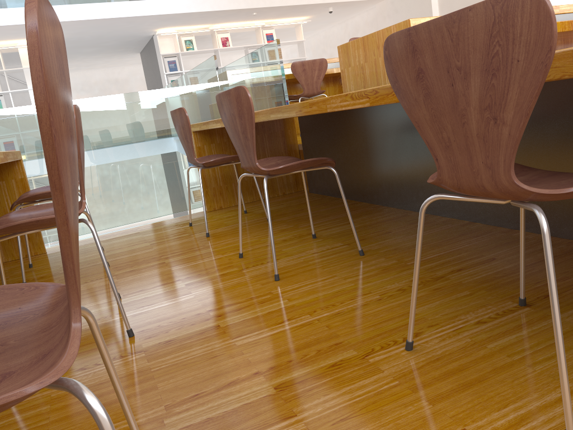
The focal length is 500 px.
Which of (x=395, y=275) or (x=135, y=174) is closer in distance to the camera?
(x=395, y=275)

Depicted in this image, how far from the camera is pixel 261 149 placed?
3.54m

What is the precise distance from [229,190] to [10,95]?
6257mm

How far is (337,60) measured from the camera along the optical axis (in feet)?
18.4

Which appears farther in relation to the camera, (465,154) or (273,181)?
(273,181)

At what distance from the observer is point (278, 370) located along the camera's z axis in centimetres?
115

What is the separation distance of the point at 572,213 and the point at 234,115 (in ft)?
4.02

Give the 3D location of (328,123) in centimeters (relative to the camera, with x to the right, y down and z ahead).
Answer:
(26, -57, 309)

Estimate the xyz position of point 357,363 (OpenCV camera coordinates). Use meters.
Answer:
(0.16, 0.34, 1.13)

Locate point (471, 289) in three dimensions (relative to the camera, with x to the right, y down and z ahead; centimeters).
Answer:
(53, 22, 143)

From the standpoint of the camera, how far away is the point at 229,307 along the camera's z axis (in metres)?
1.59

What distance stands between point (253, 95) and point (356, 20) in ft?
25.1

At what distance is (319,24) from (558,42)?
8.35 meters

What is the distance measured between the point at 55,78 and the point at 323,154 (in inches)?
114

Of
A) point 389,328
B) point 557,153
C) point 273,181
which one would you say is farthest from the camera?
point 273,181

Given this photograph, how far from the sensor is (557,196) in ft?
2.60

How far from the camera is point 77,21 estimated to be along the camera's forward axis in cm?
717

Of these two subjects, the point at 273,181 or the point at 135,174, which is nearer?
the point at 135,174

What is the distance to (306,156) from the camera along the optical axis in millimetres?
3493

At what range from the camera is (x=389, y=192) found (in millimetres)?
2660

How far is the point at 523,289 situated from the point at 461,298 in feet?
0.57

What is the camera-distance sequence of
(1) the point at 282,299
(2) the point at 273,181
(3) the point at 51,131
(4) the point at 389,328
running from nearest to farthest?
(3) the point at 51,131, (4) the point at 389,328, (1) the point at 282,299, (2) the point at 273,181

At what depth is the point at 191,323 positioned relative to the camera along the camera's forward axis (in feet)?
4.95
